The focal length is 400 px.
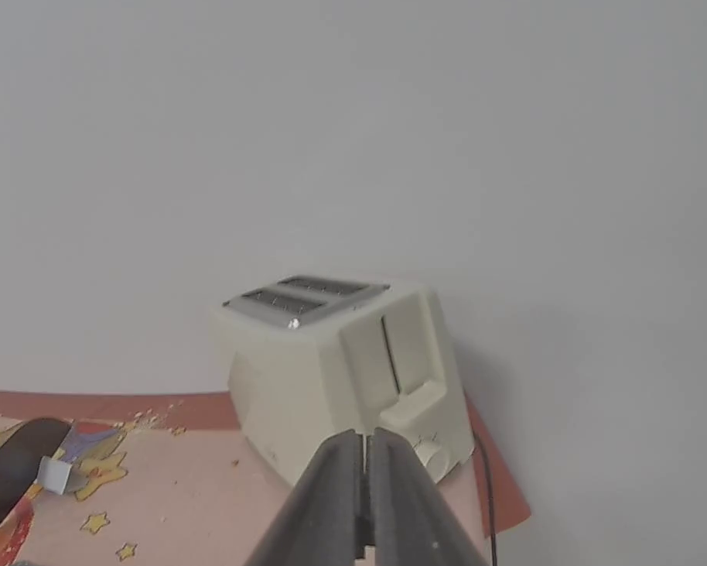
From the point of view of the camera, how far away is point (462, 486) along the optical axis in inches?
11.95

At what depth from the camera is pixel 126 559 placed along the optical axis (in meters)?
0.273

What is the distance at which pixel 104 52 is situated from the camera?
0.452 metres

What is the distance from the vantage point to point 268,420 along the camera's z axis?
31.8 centimetres

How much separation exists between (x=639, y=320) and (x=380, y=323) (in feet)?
1.189

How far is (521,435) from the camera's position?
496 mm

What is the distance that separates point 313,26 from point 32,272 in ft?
1.972

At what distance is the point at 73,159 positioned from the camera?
506 millimetres

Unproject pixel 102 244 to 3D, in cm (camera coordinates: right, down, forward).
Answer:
(-36.8, -4.9, 53.1)

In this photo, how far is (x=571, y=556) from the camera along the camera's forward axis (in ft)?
1.793

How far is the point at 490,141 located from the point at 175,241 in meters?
0.411

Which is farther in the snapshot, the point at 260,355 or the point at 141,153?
the point at 141,153

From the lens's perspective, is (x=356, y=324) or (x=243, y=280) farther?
(x=243, y=280)

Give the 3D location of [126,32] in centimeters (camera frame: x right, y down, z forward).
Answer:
(-31.6, -33.1, 43.9)

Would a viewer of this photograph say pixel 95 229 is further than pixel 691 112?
Yes

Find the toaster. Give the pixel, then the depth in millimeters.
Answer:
(347, 387), 251 millimeters

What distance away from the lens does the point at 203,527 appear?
0.306m

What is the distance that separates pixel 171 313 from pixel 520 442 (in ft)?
1.653
